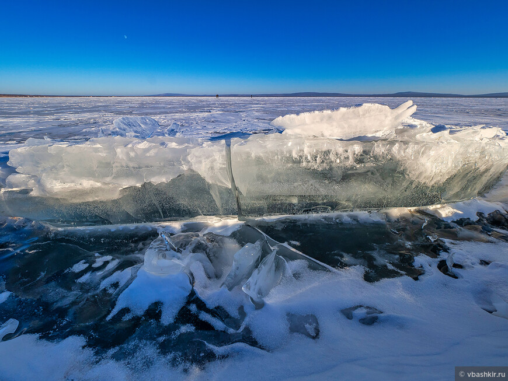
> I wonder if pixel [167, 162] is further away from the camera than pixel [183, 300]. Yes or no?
yes
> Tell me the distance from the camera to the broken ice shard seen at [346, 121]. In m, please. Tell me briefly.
About 1.55 meters from the camera.
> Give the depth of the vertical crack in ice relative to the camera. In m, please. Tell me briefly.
Estimated at 1.41 meters.
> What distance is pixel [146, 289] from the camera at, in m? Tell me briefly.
1.04 meters.
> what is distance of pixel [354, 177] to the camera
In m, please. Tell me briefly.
1.43 meters, roughly.
